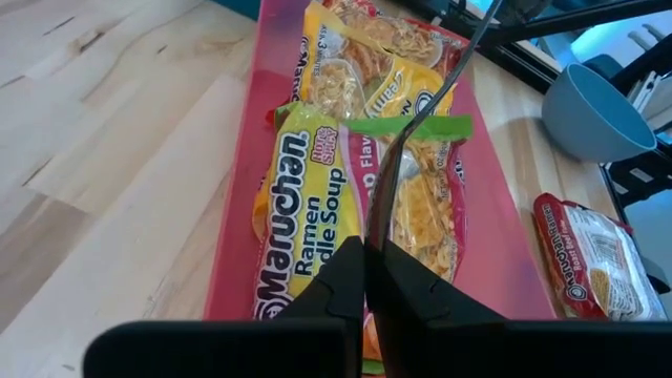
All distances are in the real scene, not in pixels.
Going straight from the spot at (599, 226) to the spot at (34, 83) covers 18 in.
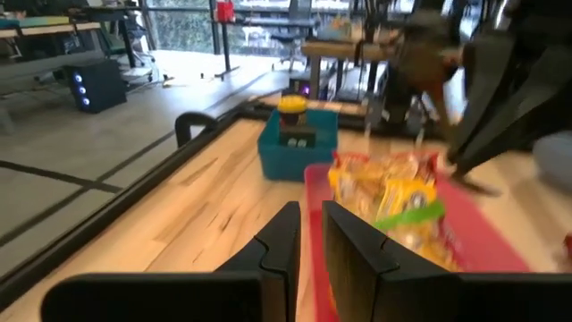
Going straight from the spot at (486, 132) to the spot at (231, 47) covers 194 in.
